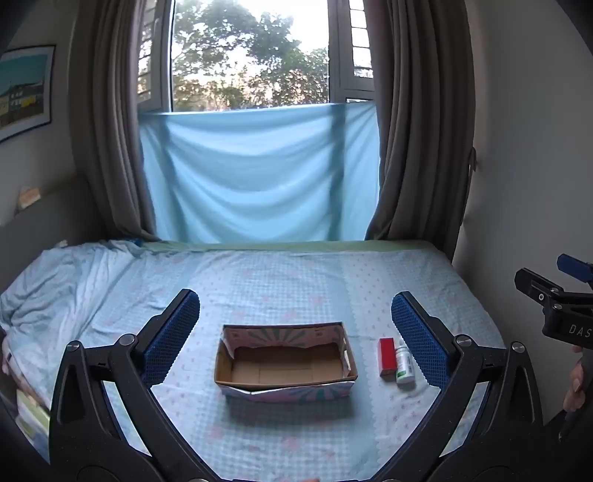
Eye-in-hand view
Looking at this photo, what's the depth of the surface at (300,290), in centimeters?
76.9

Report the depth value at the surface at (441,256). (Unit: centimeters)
89.2

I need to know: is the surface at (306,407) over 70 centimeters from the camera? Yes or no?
no

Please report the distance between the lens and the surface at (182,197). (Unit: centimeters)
116.5

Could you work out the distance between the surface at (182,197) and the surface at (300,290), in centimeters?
85.8

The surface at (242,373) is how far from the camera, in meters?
0.487

